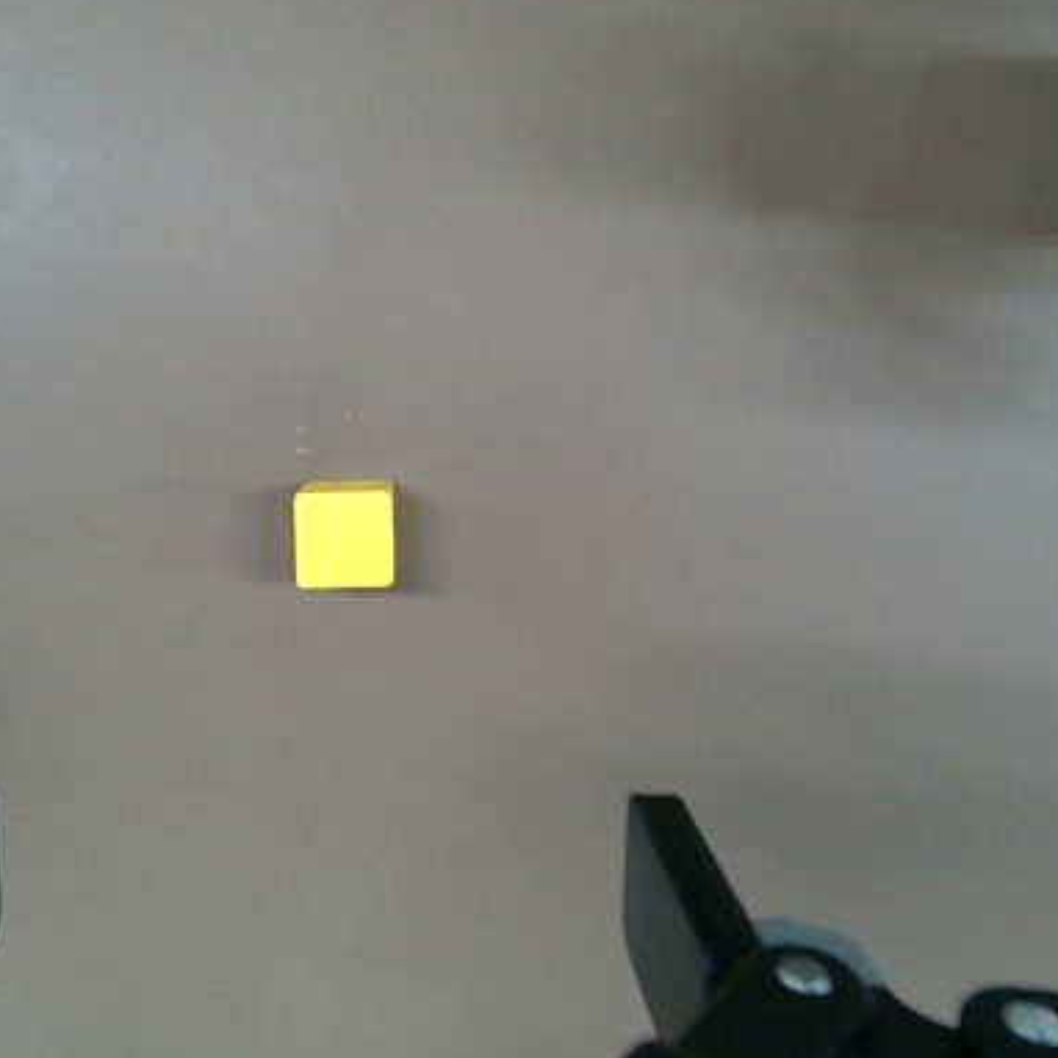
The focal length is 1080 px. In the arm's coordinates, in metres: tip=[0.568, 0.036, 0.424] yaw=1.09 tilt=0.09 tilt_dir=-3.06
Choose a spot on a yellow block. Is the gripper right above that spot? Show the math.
Yellow block: pixel (344, 522)
Where the gripper would land: (403, 508)
Offset right in the image ~ -0.028 m
Offset up in the image ~ -0.001 m
Image right, in the arm's axes = (cos(yaw), sin(yaw)) = (cos(1.09), sin(1.09)) = (0.462, 0.887)
Image up, in the arm's axes = (-sin(yaw), cos(yaw)) = (-0.887, 0.462)
Move = offset right * image right + offset up * image up = -0.028 * (0.462, 0.887) + (-0.001) * (-0.887, 0.462) = (-0.012, -0.025) m
Target = tip + move = (0.568, 0.036) + (-0.012, -0.025) = (0.556, 0.011) m
Length of the move = sqrt((-0.012)**2 + (-0.025)**2) = 0.028 m
Lined up (within 0.02 m)? 0.028 >= 0.02, so no
